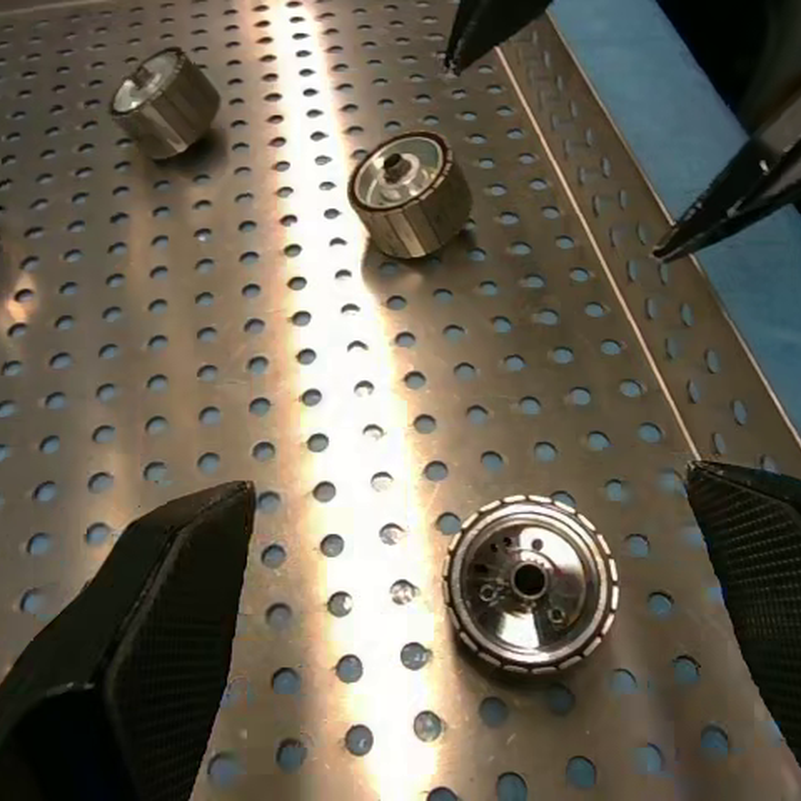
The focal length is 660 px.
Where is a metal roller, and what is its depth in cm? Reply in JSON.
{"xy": [409, 192], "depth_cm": 19.9}
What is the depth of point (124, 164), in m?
0.240
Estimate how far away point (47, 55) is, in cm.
27.6
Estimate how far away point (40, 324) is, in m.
0.201
